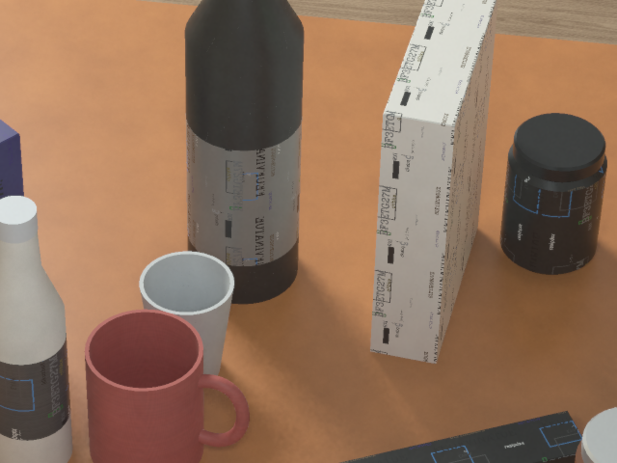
**Question:** From this vantage point, how far off is the bottle @ (x=31, y=346)? Roughly is fine. Use a full sentence.
**Answer:** The distance between the lens and the bottle @ (x=31, y=346) is 1.7m.

**Question:** What's the camera depth reading for the spot at pixel (x=308, y=39)? Roughly is fine. Use a full sentence.
**Answer:** The camera's distance to the spot at pixel (x=308, y=39) comes out to 2.2m.

**Question:** Say how far the box @ (x=431, y=176) is from the bottle @ (x=31, y=346). Roughly is fine. Use a full sentence.
**Answer:** The box @ (x=431, y=176) and the bottle @ (x=31, y=346) are 0.3m apart.

